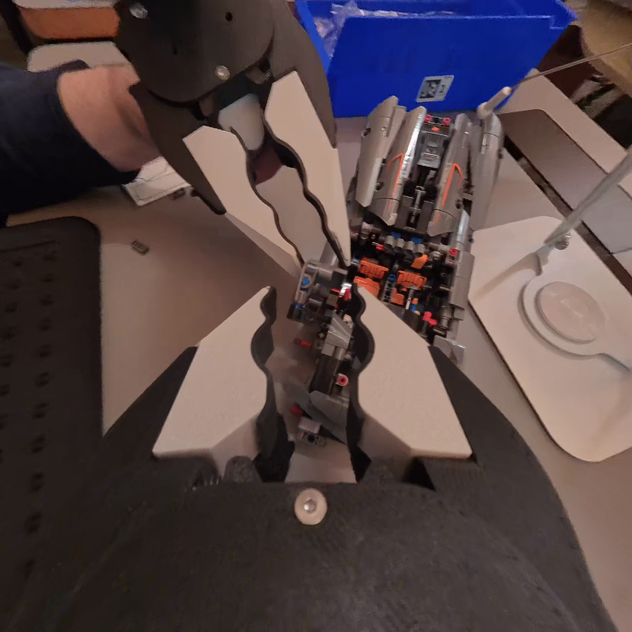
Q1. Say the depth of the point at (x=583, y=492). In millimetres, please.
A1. About 210 millimetres.

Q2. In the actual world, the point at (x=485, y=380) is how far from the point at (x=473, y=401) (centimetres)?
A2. About 19.8 centimetres.

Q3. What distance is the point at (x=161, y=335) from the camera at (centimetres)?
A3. About 23.2 centimetres.

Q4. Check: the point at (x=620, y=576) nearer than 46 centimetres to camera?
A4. Yes.

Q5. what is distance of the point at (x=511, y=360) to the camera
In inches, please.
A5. About 9.7 inches.

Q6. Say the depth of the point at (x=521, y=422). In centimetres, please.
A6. About 22.8 centimetres.

